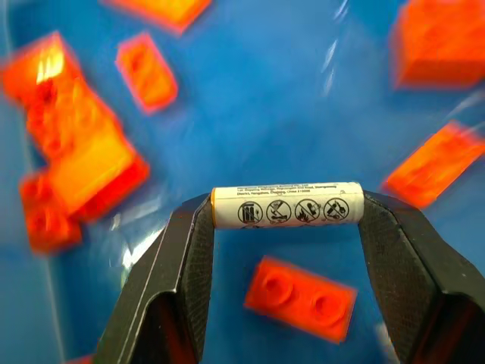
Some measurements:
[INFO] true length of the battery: 1.9 in
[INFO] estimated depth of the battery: 3.7 in
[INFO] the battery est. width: 0.5 in
